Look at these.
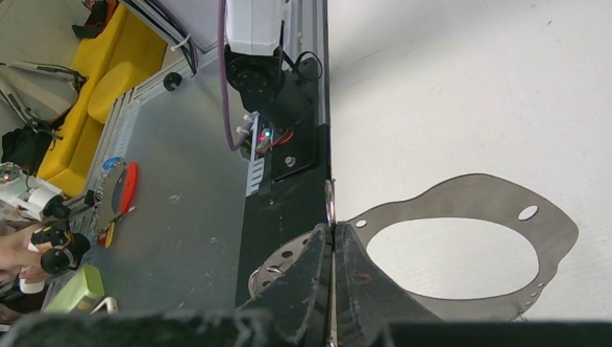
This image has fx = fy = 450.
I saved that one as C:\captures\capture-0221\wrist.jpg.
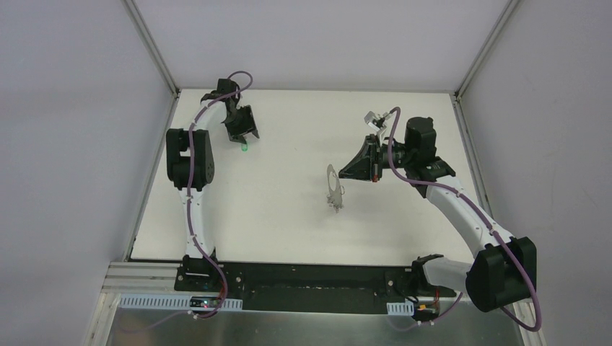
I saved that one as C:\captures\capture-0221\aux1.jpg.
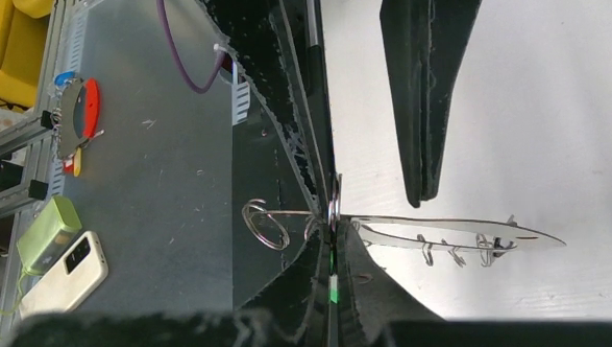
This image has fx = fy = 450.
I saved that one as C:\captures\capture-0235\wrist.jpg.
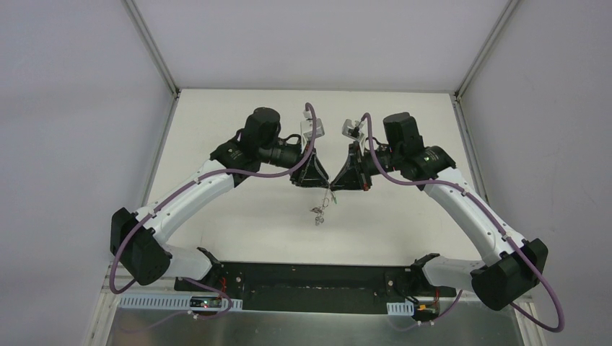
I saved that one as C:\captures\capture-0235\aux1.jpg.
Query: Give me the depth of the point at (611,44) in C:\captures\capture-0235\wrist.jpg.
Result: 35.9 cm
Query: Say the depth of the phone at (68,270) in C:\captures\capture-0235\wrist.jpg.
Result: 63.1 cm
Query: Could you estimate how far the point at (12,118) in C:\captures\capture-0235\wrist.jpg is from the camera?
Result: 230.0 cm
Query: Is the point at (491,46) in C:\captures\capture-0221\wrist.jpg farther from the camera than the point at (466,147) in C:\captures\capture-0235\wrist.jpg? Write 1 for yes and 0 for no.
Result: 1
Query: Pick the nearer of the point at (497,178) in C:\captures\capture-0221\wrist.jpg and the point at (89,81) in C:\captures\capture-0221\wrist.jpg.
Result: The point at (497,178) in C:\captures\capture-0221\wrist.jpg
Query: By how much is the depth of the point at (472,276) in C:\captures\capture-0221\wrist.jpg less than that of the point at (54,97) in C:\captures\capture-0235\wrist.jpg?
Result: 43.3 cm
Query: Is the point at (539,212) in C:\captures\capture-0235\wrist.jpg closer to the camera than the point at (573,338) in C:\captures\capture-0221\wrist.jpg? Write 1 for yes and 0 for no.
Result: 0
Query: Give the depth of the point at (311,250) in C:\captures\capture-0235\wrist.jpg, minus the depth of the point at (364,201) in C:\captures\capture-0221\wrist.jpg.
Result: -36.6 cm
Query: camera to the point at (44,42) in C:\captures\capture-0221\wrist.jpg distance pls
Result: 275.7 cm
